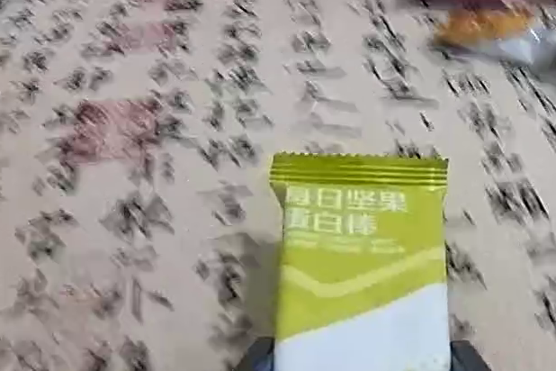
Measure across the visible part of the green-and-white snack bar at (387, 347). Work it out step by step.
True size ≈ 3.8 cm
Edges: (274, 344), (450, 350)
Apparent size = √((450 − 274)² + (350 − 344)²) = 176 px
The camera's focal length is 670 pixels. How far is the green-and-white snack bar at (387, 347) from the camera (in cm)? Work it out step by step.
Depth = focal length × true size / apparent size = 670 × 3.8 / 176 = 14.5 cm
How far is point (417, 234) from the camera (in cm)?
16.8
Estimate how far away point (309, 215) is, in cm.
17.2
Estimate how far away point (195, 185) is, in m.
0.241
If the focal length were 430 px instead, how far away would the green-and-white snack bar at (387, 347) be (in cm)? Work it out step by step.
Depth = focal length × true size / apparent size = 430 × 3.8 / 176 = 9.3 cm
